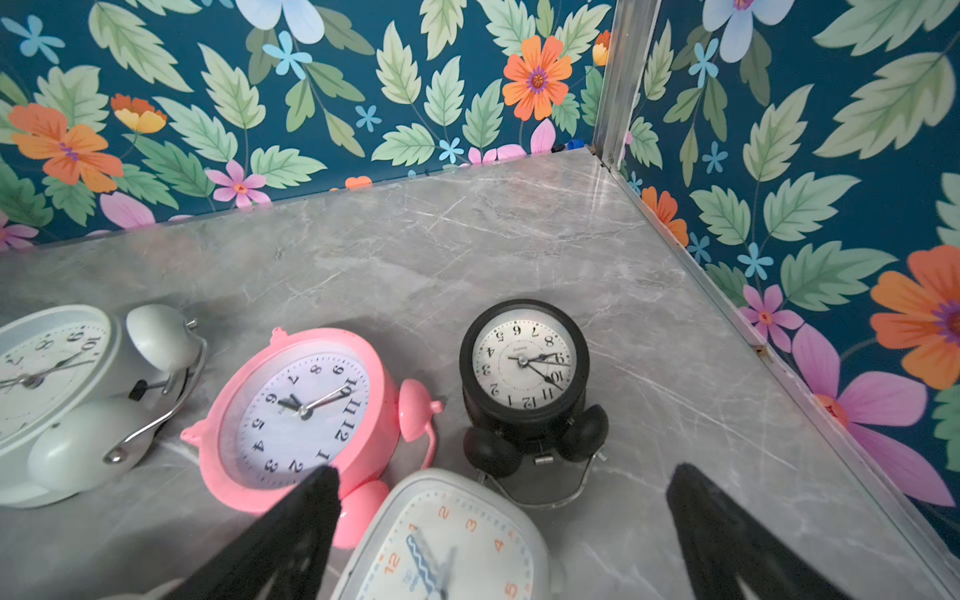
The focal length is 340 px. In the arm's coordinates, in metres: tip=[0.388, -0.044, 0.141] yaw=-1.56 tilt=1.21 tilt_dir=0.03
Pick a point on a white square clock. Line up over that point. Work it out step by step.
White square clock: pixel (441, 540)
Where the gripper would land: (503, 536)
Error right in the image ~ -0.029 m
Error up in the image ~ -0.001 m
Image right, in the arm's axes = (cos(yaw), sin(yaw)) = (cos(-1.56), sin(-1.56)) = (0.011, -1.000)
Image up, in the arm's axes = (-sin(yaw), cos(yaw)) = (1.000, 0.011)
Move = error right * image right + error up * image up = -0.029 * (0.011, -1.000) + (-0.001) * (1.000, 0.011) = (-0.001, 0.029) m
Goal = tip + move = (0.388, -0.044) + (-0.001, 0.029) = (0.387, -0.015) m
Length of the move = sqrt((-0.001)**2 + 0.029**2) = 0.029 m
Lined up before moving (within 0.02 m)? 0.029 >= 0.02, so no
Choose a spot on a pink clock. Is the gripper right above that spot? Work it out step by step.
Pink clock: pixel (307, 411)
Where the gripper would land: (503, 536)
Error right in the image ~ -0.123 m
Error up in the image ~ 0.063 m
Image right, in the arm's axes = (cos(yaw), sin(yaw)) = (cos(-1.56), sin(-1.56)) = (0.011, -1.000)
Image up, in the arm's axes = (-sin(yaw), cos(yaw)) = (1.000, 0.011)
Move = error right * image right + error up * image up = -0.123 * (0.011, -1.000) + 0.063 * (1.000, 0.011) = (0.062, 0.124) m
Goal = tip + move = (0.388, -0.044) + (0.062, 0.124) = (0.450, 0.080) m
Length of the move = sqrt(0.062**2 + 0.124**2) = 0.139 m
Lined up (within 0.02 m)? 0.139 >= 0.02, so no
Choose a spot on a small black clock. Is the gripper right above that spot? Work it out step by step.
Small black clock: pixel (525, 363)
Where the gripper would land: (503, 536)
Error right in the image ~ 0.015 m
Error up in the image ~ 0.088 m
Image right, in the arm's axes = (cos(yaw), sin(yaw)) = (cos(-1.56), sin(-1.56)) = (0.011, -1.000)
Image up, in the arm's axes = (-sin(yaw), cos(yaw)) = (1.000, 0.011)
Move = error right * image right + error up * image up = 0.015 * (0.011, -1.000) + 0.088 * (1.000, 0.011) = (0.088, -0.014) m
Goal = tip + move = (0.388, -0.044) + (0.088, -0.014) = (0.476, -0.058) m
Length of the move = sqrt(0.088**2 + (-0.014)**2) = 0.089 m
Lined up (within 0.02 m)? 0.089 >= 0.02, so no
